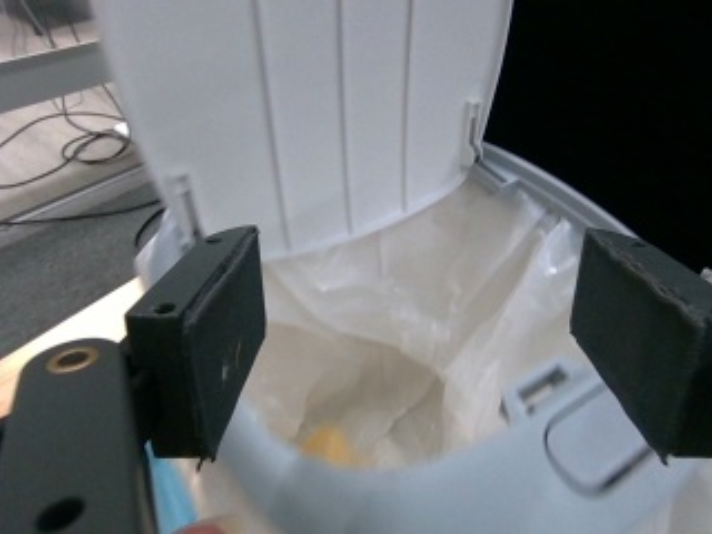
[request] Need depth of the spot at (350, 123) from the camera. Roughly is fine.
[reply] Its depth is about 213 mm.
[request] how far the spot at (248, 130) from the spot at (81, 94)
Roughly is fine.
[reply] The distance is about 2436 mm.
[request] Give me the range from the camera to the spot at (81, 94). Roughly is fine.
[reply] Estimated at 2203 mm.
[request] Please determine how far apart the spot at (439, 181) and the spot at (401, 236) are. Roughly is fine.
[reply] They're about 39 mm apart.
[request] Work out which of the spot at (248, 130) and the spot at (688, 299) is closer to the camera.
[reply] The spot at (688, 299) is closest.
